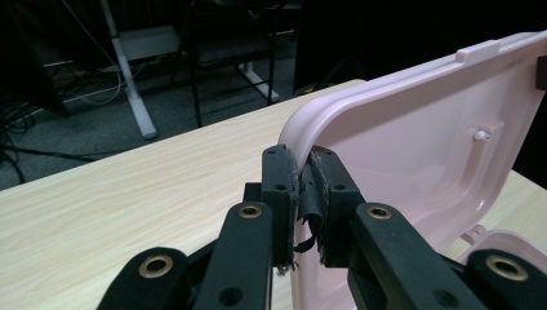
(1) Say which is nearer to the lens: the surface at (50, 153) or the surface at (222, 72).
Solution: The surface at (50, 153).
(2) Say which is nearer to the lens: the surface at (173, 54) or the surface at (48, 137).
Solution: The surface at (48, 137).
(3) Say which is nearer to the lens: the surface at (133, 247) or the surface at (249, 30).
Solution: The surface at (133, 247).
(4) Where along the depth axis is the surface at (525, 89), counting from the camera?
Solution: 0.22 m.
